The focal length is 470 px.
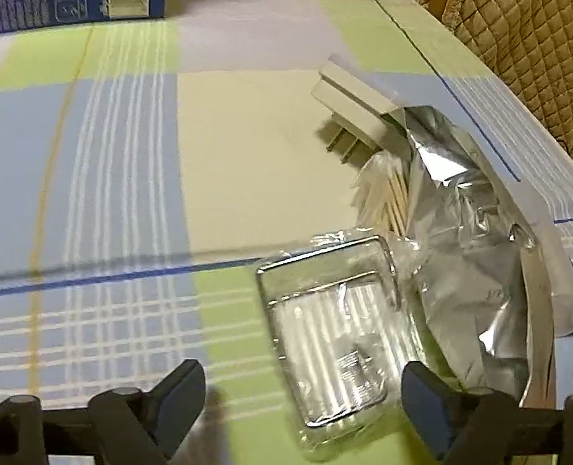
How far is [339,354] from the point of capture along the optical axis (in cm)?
17.4

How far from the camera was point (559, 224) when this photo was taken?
28.4 cm

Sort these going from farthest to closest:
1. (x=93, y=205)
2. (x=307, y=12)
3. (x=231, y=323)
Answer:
(x=307, y=12) > (x=93, y=205) > (x=231, y=323)

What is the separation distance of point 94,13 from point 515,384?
16.16 inches

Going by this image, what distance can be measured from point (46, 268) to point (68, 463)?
0.311 ft

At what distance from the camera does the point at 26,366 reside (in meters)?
0.171

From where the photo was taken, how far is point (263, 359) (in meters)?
0.192

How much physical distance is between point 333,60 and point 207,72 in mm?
113

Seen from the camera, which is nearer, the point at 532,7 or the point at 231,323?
the point at 231,323

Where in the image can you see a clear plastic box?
(339,347)

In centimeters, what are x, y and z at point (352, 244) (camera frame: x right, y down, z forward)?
(2.7, 0.5, 19.6)

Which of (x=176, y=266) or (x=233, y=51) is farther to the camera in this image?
(x=233, y=51)

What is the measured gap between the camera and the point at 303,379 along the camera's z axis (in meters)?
0.167

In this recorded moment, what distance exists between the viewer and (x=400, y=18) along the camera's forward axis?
470 millimetres

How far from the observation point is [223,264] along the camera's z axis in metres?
0.222

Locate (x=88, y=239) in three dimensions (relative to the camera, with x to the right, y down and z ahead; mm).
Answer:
(-97, 3, 219)

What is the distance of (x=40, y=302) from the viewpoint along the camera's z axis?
19.2 cm

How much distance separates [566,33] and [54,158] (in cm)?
76.0

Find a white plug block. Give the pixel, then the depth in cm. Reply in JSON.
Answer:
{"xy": [358, 106], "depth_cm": 25.2}
